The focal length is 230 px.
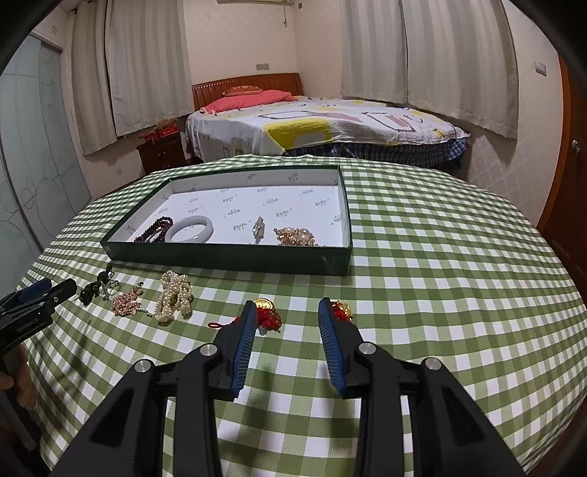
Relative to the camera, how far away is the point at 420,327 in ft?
0.512

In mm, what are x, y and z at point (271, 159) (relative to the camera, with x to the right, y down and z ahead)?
(-37, -241, 552)

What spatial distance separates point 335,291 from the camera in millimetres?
198

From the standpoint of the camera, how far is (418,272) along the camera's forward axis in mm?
203

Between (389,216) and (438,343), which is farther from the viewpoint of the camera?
(389,216)

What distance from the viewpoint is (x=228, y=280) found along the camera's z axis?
0.723 ft

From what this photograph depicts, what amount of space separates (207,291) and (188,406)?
6.65 inches

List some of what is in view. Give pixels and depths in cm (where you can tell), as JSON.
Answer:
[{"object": "dark red bracelet", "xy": [154, 229]}, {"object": "bed", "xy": [330, 128], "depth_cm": 62.9}, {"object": "white bangle", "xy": [189, 229]}, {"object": "tray", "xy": [228, 257], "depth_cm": 21.6}]

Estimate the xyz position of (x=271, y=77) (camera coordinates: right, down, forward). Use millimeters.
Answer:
(-183, -2157, 2180)

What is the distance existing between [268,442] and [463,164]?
1.832m

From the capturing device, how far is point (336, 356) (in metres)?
0.079

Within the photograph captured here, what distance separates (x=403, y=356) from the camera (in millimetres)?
140

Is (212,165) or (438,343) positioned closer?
(438,343)

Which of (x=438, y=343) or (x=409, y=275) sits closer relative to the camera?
(x=438, y=343)

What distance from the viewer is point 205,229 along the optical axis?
27.6 cm

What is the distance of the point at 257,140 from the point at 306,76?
2525 mm

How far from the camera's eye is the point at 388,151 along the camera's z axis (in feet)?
2.571

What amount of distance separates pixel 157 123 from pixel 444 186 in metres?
2.437
